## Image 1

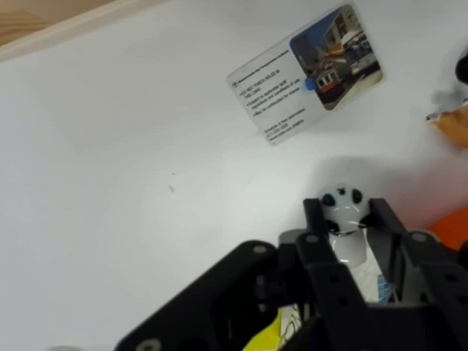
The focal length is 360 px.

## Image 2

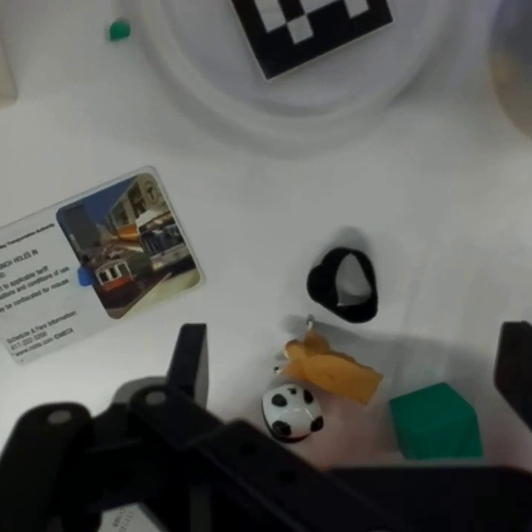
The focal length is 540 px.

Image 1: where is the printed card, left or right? right
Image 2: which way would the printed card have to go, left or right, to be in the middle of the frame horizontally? right
